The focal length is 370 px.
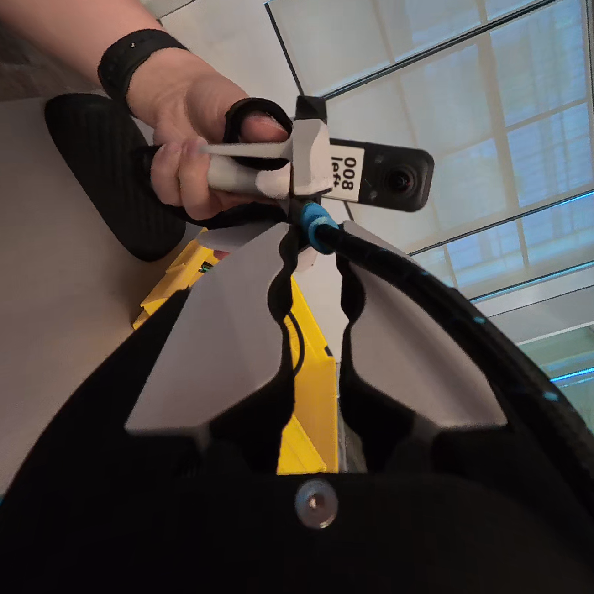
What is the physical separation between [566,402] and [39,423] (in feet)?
0.99

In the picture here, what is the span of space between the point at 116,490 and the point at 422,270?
0.235 ft

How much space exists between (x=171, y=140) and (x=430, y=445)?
0.753 ft

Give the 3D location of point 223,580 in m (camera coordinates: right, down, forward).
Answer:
(-0.008, 0.033, 0.049)

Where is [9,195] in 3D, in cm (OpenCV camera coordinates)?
(-21.5, -8.0, 28.4)

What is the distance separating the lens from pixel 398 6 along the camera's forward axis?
222.5 cm

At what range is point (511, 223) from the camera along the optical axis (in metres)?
3.07

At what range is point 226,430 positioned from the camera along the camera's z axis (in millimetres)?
70

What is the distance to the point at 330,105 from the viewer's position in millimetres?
2607

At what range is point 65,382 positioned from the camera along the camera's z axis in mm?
292

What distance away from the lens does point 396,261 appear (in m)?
0.09

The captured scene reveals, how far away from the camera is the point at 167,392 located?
2.94 inches

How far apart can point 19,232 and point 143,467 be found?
0.30 metres

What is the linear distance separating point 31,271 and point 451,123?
3064 mm

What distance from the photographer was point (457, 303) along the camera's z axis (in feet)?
0.26

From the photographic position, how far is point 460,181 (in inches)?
113.79

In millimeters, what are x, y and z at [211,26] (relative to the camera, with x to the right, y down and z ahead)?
(-572, -1841, 2302)
